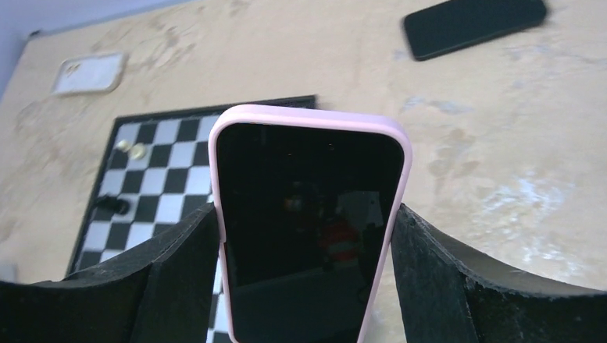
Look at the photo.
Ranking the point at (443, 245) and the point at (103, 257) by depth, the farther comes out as the point at (103, 257).
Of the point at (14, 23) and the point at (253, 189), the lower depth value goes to the point at (253, 189).
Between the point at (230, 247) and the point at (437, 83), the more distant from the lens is the point at (437, 83).
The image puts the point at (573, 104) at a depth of 0.322 m.
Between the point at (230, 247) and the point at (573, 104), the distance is 0.357 m.
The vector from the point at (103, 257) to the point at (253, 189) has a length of 0.383 m.
